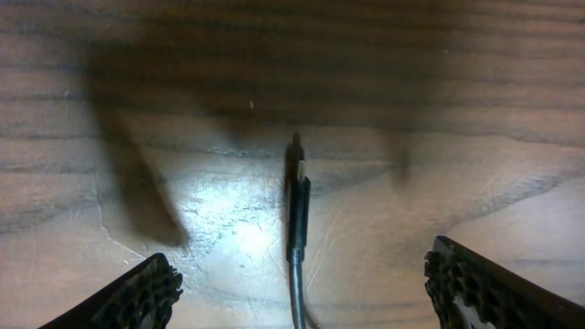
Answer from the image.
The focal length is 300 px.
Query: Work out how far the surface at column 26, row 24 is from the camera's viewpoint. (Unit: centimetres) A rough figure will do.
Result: 7 centimetres
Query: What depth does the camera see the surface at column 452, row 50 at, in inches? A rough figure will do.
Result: 4 inches
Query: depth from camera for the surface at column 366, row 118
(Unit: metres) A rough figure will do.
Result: 0.10 metres
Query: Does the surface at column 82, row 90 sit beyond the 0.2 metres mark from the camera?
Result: no
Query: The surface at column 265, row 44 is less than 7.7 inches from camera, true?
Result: yes
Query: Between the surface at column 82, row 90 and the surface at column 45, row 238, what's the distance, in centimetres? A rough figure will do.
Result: 5 centimetres
